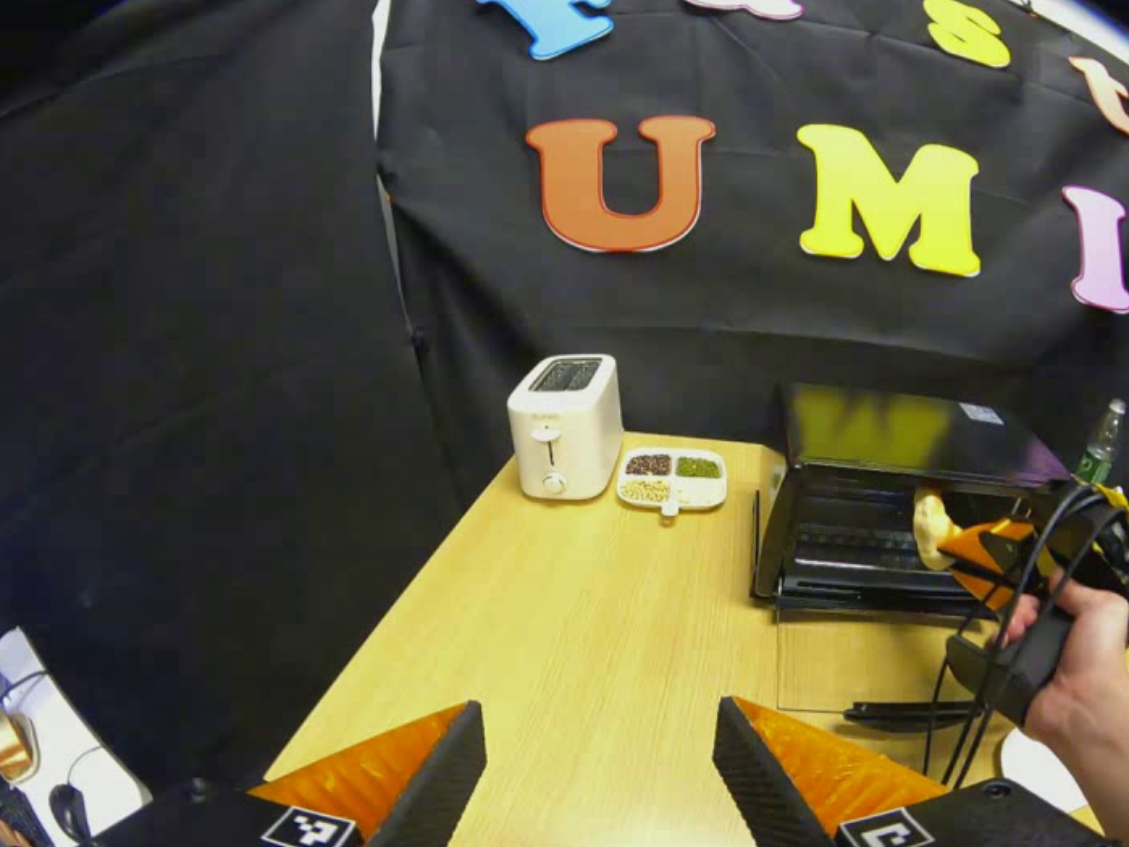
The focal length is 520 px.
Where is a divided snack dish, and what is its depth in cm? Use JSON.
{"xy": [671, 479], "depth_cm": 69.0}
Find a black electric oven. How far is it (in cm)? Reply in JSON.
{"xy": [902, 458], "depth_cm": 40.0}
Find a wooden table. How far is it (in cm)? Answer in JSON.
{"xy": [587, 627], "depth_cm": 48.0}
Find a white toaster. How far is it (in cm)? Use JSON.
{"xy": [564, 425], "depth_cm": 59.8}
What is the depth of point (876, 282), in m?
0.70
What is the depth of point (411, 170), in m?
0.63
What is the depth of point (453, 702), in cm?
39.7
